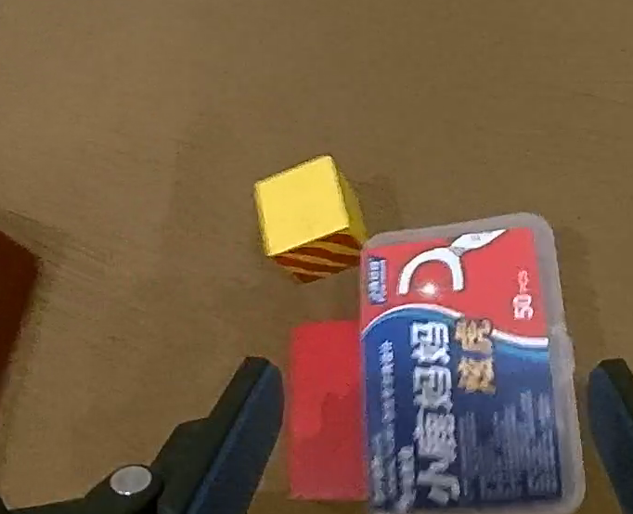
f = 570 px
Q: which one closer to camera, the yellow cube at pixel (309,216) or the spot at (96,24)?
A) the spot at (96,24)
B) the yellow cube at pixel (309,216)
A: B
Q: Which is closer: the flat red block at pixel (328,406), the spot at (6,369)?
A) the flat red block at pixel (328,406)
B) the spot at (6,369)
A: A
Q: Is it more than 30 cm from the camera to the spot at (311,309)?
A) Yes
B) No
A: B
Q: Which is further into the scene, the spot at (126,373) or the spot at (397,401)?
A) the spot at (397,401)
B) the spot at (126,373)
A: B
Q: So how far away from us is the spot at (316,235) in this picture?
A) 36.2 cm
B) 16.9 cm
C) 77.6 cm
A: B
